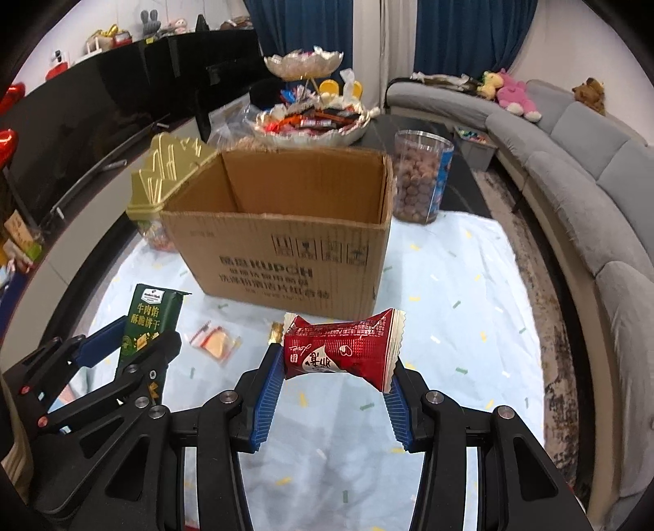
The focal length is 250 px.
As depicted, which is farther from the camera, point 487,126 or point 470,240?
point 487,126

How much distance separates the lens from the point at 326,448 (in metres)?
0.214

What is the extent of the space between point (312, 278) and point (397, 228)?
0.224 metres

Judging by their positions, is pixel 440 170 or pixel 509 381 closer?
pixel 509 381

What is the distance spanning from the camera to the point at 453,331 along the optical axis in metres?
0.288

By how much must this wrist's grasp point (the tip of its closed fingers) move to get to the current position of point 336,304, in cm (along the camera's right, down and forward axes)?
(0.5, -1.0, 14.8)

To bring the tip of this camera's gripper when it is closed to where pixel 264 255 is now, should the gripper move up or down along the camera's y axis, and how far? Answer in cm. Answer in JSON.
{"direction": "up", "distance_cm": 6.0}

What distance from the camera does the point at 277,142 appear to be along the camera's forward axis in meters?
0.449

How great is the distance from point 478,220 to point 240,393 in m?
0.490

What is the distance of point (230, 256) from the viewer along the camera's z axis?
24.4 centimetres

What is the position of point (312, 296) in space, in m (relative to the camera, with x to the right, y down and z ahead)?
(-0.020, 0.017, 0.272)

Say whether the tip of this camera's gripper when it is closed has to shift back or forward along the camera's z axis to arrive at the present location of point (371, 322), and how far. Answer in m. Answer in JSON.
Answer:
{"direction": "back", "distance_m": 0.026}

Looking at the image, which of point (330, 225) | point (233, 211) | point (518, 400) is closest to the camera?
point (330, 225)

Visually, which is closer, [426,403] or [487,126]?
[426,403]

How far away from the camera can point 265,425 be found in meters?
0.077

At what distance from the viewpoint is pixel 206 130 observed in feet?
4.778

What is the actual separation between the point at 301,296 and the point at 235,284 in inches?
3.31

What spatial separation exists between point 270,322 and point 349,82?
76.8cm

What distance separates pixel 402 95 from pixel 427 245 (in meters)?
1.686

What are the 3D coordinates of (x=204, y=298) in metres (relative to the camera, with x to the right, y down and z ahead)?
(-0.182, 0.025, 0.332)

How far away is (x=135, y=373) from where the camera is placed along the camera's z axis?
88 millimetres

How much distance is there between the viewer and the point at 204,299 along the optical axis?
1.085 feet

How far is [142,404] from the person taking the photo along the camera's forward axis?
0.217ft

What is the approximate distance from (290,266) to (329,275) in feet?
0.125

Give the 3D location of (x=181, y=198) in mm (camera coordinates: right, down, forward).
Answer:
(-176, -97, 247)

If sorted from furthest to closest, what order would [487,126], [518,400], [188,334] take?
[487,126]
[188,334]
[518,400]

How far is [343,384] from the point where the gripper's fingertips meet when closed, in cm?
14.9
